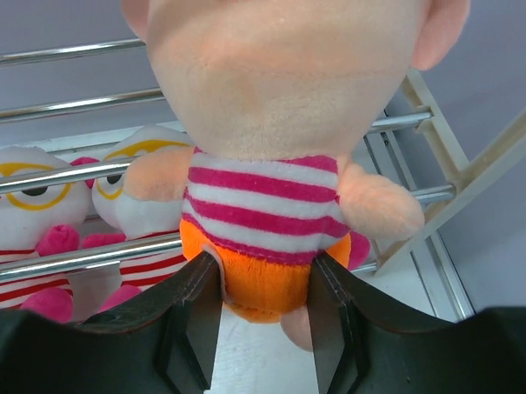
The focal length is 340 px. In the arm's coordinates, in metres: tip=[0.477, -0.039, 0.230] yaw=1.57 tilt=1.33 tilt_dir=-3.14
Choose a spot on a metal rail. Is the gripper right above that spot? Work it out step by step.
Metal rail: at (55, 54)
Going straight down, the gripper lands at: (258, 250)
Offset right in the image ≈ -0.158 m
Offset up in the image ≈ 0.169 m
Image right, in the arm's axes = (cos(yaw), sin(yaw)) = (cos(1.57), sin(1.57)) = (0.001, 1.000)
Image up, in the arm's axes = (-sin(yaw), cos(yaw)) = (-1.000, 0.001)
Move = offset right · image right + offset up · image up = -0.158 · (0.001, 1.000) + 0.169 · (-1.000, 0.001) = (-0.169, -0.158) m
Goal = tip + move = (0.477, -0.039) + (-0.169, -0.158) = (0.308, -0.197) m
Length of the move = √((-0.169)² + (-0.158)²) = 0.231 m
Lined up (within 0.02 m)? 0.231 ≥ 0.02, so no
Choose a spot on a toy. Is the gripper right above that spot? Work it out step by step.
Toy: at (276, 84)
Going straight down, the gripper lands at: (258, 250)
Offset right in the image ≈ 0.006 m
Offset up in the image ≈ 0.024 m
Image right, in the arm's axes = (cos(yaw), sin(yaw)) = (cos(1.57), sin(1.57)) = (0.001, 1.000)
Image up, in the arm's axes = (-sin(yaw), cos(yaw)) = (-1.000, 0.001)
Move = offset right · image right + offset up · image up = 0.006 · (0.001, 1.000) + 0.024 · (-1.000, 0.001) = (-0.024, 0.006) m
Goal = tip + move = (0.477, -0.039) + (-0.024, 0.006) = (0.453, -0.033) m
Length of the move = √((-0.024)² + 0.006²) = 0.025 m
Lined up (within 0.02 m)? 0.025 ≥ 0.02, so no
